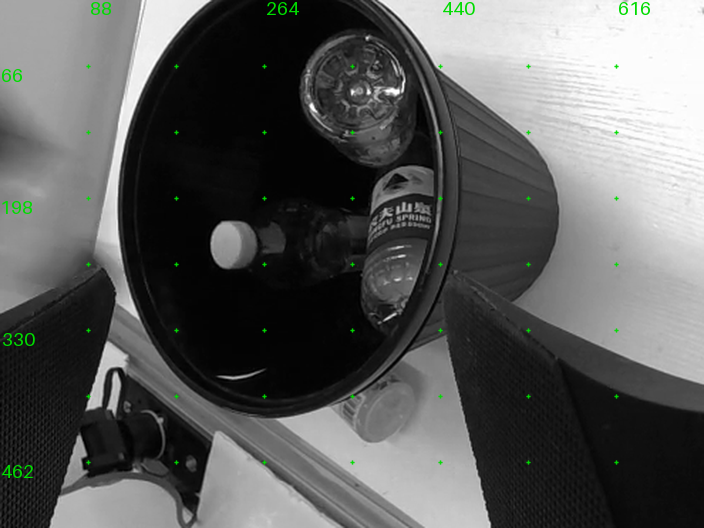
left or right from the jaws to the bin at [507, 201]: right
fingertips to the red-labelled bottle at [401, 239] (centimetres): 23
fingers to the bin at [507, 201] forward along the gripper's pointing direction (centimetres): 13
